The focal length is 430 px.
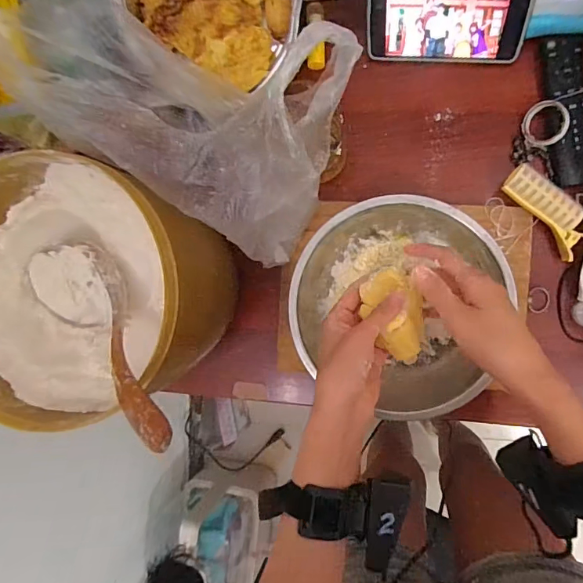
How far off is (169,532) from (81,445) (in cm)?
37.9

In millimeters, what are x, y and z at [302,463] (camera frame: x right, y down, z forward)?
(11, 135, 346)

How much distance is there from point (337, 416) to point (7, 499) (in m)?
0.779

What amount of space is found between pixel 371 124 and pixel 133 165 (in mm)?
286

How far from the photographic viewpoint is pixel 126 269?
460mm

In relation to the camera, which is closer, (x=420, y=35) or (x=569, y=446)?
(x=569, y=446)

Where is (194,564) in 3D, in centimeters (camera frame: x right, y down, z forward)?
(-21.6, 63.0, 104.2)

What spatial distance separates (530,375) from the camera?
29.3 centimetres

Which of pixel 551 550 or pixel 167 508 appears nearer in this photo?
pixel 551 550

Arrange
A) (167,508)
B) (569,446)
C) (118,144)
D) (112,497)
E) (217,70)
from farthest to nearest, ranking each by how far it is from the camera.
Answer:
1. (167,508)
2. (112,497)
3. (217,70)
4. (118,144)
5. (569,446)

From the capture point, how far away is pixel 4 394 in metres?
0.439

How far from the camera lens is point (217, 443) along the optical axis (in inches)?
48.96

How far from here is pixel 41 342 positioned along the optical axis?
1.527 ft

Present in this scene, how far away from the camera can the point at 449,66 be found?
19.12 inches

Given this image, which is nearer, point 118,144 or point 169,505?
point 118,144

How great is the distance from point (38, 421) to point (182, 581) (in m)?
0.817

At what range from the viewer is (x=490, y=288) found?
32.8cm

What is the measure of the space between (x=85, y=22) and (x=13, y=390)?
0.335 m

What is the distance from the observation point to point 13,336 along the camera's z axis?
0.460 meters

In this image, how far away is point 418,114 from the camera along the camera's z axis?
0.496 meters

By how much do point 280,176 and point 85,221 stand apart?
0.778 feet

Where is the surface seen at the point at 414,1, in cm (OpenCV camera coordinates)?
(13.0, -30.3, 43.9)

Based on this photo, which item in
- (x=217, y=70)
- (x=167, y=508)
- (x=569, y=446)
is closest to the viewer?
(x=569, y=446)
